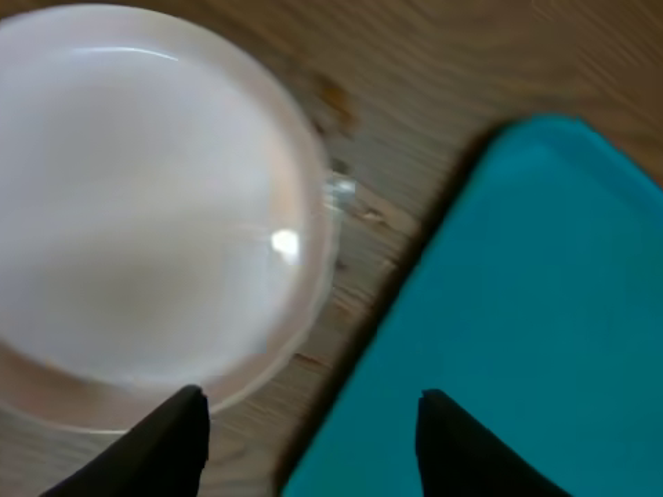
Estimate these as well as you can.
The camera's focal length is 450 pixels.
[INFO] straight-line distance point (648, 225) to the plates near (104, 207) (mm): 331
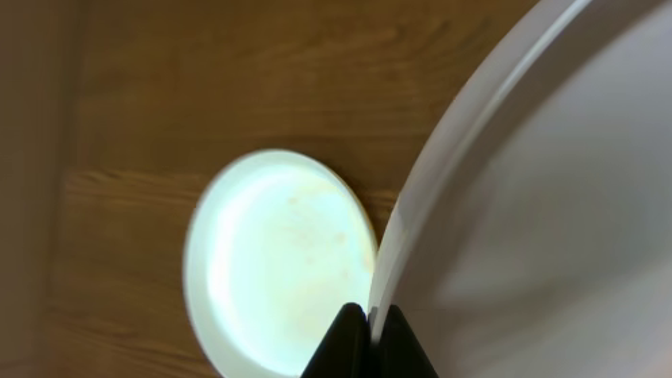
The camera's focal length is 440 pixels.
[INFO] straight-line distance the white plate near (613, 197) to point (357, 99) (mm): 249
